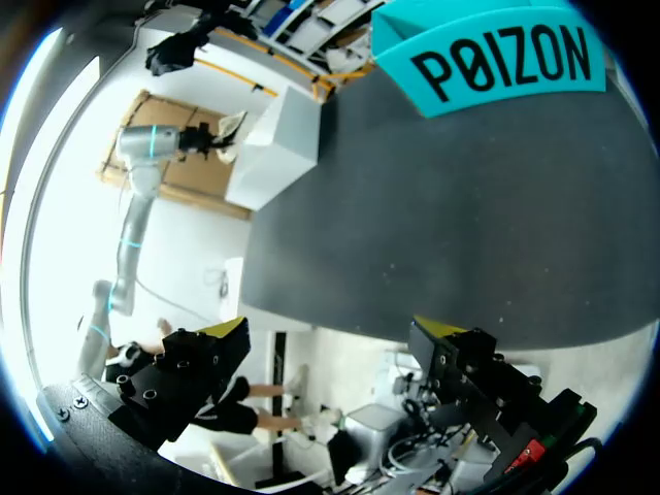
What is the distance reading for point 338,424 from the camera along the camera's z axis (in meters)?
1.108

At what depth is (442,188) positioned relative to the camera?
0.927 ft

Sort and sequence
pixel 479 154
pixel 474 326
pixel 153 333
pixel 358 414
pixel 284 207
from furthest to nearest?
pixel 153 333 > pixel 358 414 > pixel 284 207 > pixel 479 154 > pixel 474 326

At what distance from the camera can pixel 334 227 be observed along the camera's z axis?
44.7 cm

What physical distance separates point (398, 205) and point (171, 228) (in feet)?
5.090

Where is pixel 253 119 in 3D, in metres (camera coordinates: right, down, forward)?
(-0.238, -0.380, 0.557)

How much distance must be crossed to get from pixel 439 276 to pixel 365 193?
0.213 m

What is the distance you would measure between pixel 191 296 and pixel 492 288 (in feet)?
5.468

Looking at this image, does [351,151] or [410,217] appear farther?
[351,151]

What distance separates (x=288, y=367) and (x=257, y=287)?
4.547ft

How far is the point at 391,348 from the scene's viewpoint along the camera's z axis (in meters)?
1.033

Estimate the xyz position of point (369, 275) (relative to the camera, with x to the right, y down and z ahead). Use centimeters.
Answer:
(6.3, 5.2, 35.2)

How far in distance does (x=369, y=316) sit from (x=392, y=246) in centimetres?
11.5

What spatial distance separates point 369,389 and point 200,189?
169.6 centimetres

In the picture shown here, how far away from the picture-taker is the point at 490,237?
0.218m

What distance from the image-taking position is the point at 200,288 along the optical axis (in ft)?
4.482

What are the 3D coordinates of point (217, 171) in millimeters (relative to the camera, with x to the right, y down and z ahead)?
(-831, -527, 1377)

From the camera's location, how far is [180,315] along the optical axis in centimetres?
123.9

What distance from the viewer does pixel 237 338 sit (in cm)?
9.2

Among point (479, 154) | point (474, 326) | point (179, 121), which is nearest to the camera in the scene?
point (474, 326)

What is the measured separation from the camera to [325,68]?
1.921 meters

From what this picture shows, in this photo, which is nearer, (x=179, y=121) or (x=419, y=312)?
(x=419, y=312)

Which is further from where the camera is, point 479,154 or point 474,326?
point 479,154
